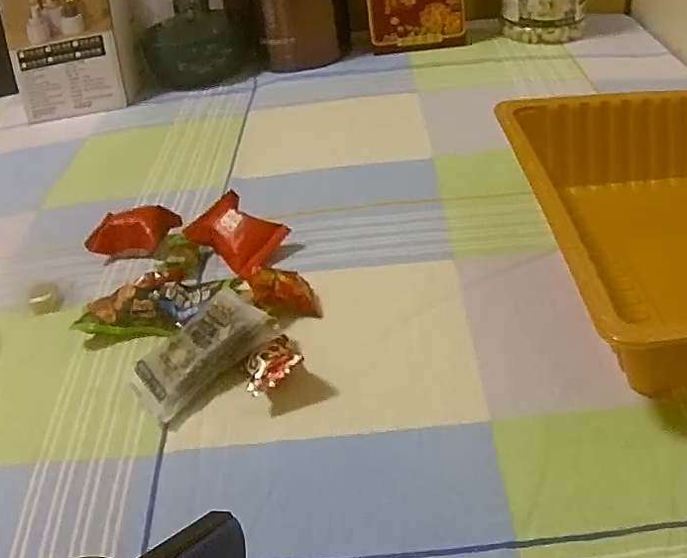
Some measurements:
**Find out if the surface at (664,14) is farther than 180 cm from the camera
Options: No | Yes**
No

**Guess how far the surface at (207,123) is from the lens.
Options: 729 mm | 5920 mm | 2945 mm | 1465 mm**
729 mm

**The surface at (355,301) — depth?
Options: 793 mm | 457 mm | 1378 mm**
457 mm

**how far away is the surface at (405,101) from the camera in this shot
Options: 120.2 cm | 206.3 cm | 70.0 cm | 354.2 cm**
70.0 cm

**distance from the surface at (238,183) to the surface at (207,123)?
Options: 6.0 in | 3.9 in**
6.0 in

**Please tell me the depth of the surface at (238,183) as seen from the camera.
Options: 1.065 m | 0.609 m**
0.609 m

